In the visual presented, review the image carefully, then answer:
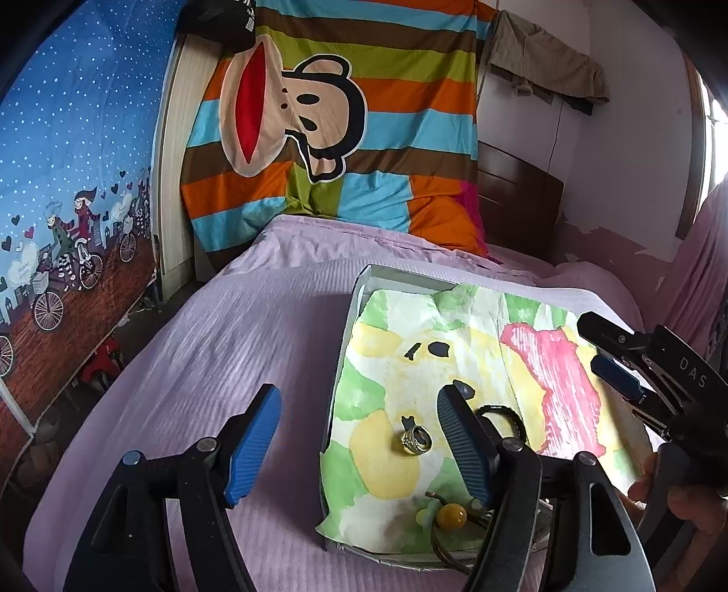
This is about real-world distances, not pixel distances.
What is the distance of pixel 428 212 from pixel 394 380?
37.83 inches

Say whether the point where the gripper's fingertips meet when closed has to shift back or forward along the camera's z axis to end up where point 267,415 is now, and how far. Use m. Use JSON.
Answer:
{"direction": "back", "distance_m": 0.034}

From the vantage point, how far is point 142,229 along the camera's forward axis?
69.1 cm

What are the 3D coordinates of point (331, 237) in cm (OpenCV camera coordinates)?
(-8.9, -25.9, 87.6)

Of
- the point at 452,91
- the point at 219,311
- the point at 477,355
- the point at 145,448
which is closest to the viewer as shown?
the point at 145,448

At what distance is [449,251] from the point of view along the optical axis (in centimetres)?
98.3

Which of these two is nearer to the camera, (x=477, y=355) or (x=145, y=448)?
(x=145, y=448)

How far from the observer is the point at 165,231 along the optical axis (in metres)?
0.89

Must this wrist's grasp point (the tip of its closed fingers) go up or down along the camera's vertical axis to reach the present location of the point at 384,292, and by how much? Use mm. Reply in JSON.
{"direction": "up", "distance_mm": 60}

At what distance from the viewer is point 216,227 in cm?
96.5

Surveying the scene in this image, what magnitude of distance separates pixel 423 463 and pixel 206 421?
0.460 ft

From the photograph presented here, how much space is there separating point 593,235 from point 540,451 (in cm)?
149.2

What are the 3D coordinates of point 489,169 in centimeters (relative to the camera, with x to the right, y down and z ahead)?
(68.8, -78.7, 122.1)

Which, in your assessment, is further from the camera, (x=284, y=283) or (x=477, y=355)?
(x=284, y=283)

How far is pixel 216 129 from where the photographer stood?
0.81m

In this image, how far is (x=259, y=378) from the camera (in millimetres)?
185

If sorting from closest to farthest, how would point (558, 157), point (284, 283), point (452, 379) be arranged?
1. point (452, 379)
2. point (284, 283)
3. point (558, 157)

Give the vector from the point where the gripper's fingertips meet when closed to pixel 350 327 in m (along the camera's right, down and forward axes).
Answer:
(-0.007, -0.027, 0.083)

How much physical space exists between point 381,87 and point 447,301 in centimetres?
125.6

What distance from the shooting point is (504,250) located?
1.30 m

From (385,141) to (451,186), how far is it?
353 mm

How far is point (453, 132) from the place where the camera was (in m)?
1.04

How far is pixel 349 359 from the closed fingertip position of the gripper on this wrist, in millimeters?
69

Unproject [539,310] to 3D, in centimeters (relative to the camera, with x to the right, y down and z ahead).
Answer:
(21.9, -0.9, 29.2)

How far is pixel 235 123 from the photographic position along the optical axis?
0.82 metres

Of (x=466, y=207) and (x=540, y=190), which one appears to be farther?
(x=540, y=190)

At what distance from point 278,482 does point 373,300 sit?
0.620ft
